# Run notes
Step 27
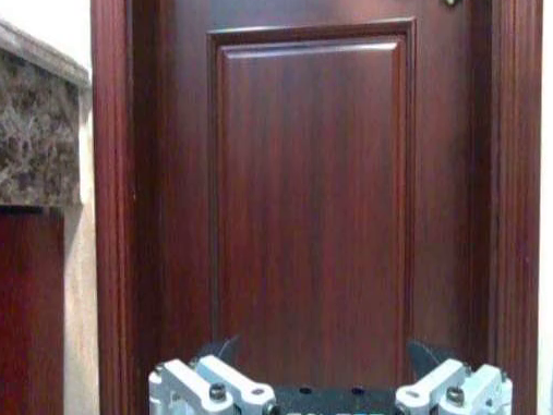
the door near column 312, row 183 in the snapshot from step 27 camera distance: 79.0 centimeters.
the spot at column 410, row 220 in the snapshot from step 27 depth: 74.7 centimeters.
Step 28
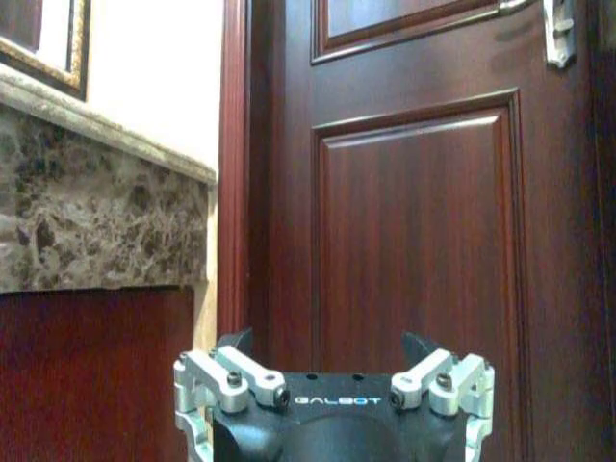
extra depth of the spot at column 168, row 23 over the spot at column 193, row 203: 17.0 centimeters.
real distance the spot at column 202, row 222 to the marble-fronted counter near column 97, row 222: 25.2 centimeters.
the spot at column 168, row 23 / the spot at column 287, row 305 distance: 69.2 centimeters.
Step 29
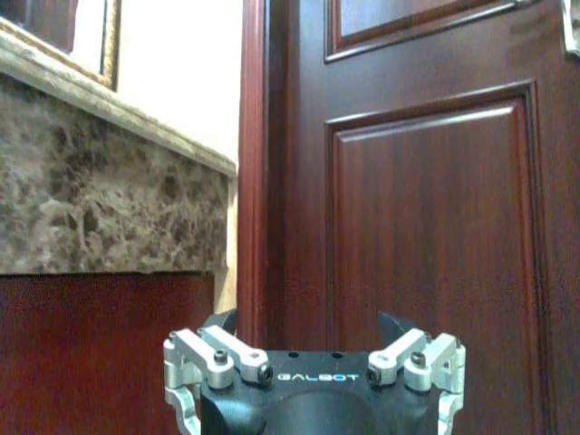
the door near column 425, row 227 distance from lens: 68.0 centimeters.
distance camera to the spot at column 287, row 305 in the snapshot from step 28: 80.5 centimeters.
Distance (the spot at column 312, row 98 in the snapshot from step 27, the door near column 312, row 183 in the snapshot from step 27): 14.1 centimeters.
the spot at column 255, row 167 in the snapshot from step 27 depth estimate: 81.3 centimeters.
